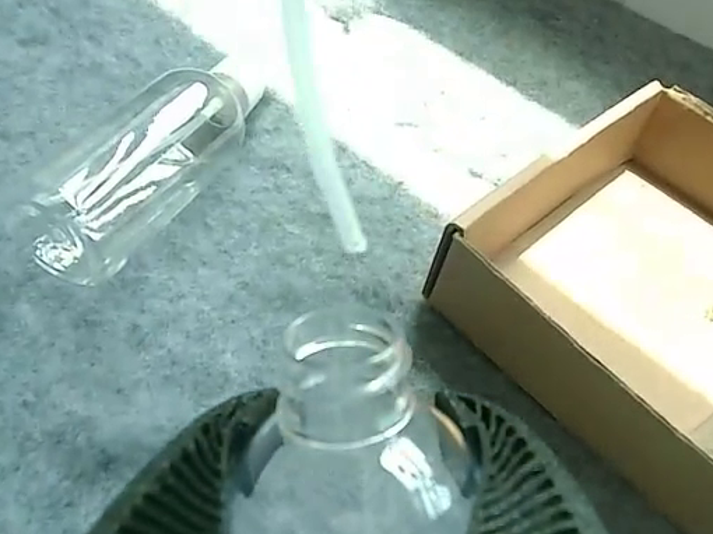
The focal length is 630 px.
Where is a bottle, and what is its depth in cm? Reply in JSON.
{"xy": [130, 175], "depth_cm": 22.1}
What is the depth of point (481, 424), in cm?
11.0
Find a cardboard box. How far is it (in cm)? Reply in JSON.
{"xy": [625, 276], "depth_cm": 26.5}
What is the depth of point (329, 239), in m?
0.25
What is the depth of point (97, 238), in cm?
22.1
